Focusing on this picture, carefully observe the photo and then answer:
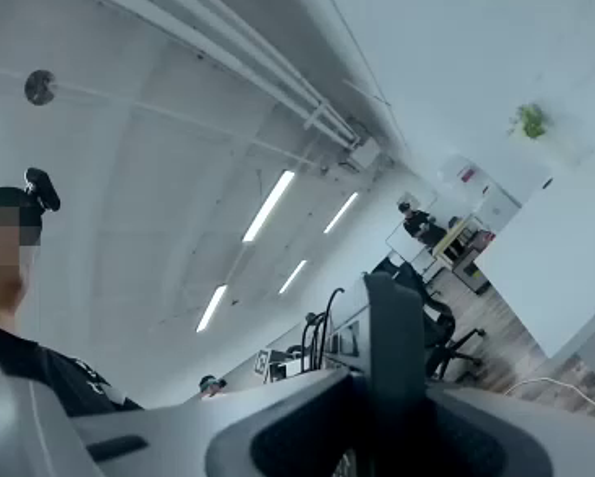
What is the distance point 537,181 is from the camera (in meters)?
0.979

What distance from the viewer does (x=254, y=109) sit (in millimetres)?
3272

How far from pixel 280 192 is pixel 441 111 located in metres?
2.421

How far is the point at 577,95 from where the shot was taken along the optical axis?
0.377 m

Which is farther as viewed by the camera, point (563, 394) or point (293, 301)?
point (293, 301)

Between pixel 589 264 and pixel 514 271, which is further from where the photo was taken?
pixel 514 271

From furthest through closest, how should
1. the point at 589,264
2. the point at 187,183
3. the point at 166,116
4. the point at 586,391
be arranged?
the point at 187,183
the point at 166,116
the point at 586,391
the point at 589,264

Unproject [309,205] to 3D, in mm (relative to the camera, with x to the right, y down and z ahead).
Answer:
(236, -669, 5129)

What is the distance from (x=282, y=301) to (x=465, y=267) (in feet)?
13.549

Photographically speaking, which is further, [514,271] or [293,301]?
[293,301]

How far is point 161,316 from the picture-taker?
4.457 metres

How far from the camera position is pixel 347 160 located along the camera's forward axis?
164.00 inches

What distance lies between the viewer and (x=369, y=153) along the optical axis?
4248mm

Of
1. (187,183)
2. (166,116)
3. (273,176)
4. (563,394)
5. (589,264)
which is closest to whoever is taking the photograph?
(589,264)

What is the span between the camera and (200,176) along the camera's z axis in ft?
11.452

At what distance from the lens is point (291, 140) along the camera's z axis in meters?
3.917

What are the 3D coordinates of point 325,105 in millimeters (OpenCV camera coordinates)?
(257, -1547, 2704)

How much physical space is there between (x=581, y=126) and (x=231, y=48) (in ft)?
8.920

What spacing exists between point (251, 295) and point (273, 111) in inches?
151.94

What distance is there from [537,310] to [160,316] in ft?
17.203

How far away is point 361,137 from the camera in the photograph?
13.138 ft

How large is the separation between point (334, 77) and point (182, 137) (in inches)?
77.64

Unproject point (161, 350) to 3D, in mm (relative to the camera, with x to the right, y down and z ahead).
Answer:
(-2852, 2159, 4764)
